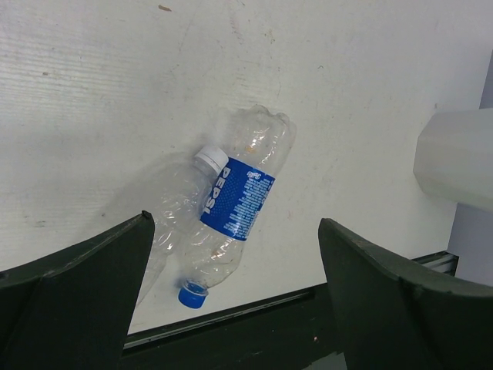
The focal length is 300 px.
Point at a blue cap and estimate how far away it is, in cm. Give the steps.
Location: (192, 294)
Opposite edges: (180, 289), (204, 301)
Span in the image = sqrt((204 - 180)^2 + (301 - 289)^2) = 27 px
Physical span: about 2.9 cm
Distance = focal length * physical span / span in the image = 300 * 2.9 / 27 = 32.2 cm
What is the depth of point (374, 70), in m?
0.460
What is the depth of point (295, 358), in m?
0.501
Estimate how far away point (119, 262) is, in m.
0.111
